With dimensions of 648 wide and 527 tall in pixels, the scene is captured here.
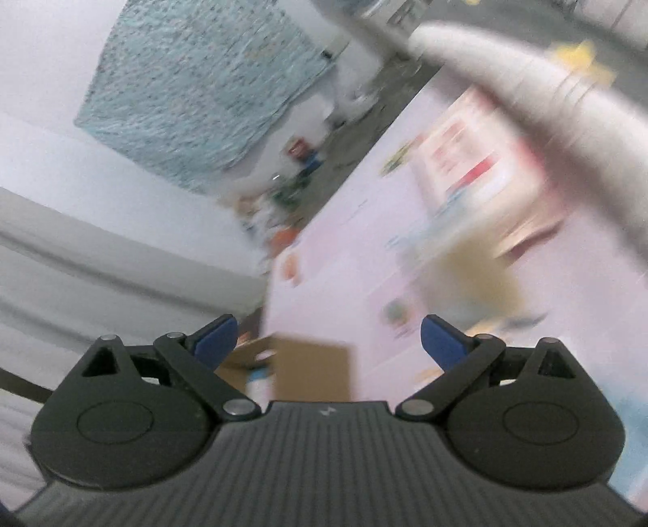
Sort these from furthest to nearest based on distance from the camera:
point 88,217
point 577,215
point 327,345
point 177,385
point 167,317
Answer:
point 167,317
point 88,217
point 327,345
point 577,215
point 177,385

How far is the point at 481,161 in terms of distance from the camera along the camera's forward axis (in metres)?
0.258

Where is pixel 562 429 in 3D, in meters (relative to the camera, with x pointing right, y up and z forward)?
(0.050, -0.036, 0.043)

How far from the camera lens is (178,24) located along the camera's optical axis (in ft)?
3.489

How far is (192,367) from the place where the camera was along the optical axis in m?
0.072

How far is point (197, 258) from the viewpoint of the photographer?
164.1cm

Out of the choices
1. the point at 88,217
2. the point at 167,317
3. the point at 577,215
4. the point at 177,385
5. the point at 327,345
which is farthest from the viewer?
the point at 167,317

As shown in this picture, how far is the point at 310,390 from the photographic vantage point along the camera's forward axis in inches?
13.52

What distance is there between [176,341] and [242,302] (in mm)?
1873

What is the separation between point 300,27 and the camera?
118.9cm

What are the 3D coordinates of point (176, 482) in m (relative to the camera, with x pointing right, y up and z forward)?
(-0.027, -0.038, 0.037)

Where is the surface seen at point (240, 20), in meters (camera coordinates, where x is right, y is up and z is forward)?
(-0.454, 1.212, 1.124)

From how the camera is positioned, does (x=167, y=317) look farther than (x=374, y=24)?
Yes

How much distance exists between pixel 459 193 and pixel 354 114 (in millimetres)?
1364

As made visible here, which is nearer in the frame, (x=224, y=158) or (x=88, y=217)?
(x=88, y=217)

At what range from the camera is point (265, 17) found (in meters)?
1.130

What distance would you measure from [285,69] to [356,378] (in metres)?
1.555

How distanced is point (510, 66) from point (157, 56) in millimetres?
1746

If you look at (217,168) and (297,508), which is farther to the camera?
(217,168)

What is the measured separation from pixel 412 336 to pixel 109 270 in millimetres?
1827

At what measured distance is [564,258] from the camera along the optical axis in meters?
0.207

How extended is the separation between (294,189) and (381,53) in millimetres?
966

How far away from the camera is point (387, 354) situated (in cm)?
35.1
